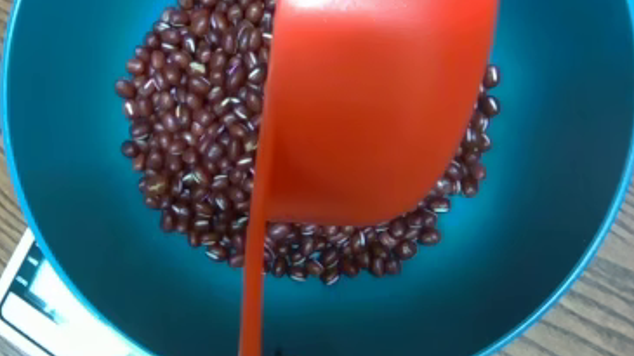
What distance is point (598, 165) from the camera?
0.152 meters

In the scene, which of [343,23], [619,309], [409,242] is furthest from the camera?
[619,309]

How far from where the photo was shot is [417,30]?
0.297ft

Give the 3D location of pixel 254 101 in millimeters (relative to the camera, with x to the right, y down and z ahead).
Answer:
(-22, -26, 191)

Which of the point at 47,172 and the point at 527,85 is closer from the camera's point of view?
the point at 47,172

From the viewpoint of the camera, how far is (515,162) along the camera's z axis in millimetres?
191

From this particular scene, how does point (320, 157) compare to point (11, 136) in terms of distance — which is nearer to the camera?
point (320, 157)

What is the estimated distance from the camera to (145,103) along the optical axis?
0.195 metres

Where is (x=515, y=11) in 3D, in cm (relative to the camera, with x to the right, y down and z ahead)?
(6.2, -5.2, 18.5)

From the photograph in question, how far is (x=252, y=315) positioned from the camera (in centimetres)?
7.6

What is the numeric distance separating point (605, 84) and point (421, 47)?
0.279 ft

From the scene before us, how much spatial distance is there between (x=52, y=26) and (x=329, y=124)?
4.42 inches

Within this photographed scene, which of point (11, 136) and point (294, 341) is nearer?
point (11, 136)

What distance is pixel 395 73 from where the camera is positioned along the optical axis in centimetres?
9.2

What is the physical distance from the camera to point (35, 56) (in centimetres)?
15.7

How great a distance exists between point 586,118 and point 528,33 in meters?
0.038

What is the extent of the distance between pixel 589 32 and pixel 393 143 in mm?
91

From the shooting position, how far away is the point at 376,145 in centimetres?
9.6

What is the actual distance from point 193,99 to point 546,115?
11.3cm

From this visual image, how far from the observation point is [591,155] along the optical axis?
0.511 feet

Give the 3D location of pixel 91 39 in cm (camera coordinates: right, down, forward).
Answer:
(-7.4, -4.6, 18.0)

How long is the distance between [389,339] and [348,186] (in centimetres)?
8.3

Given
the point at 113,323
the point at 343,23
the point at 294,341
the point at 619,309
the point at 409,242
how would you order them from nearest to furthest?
the point at 343,23
the point at 113,323
the point at 294,341
the point at 409,242
the point at 619,309
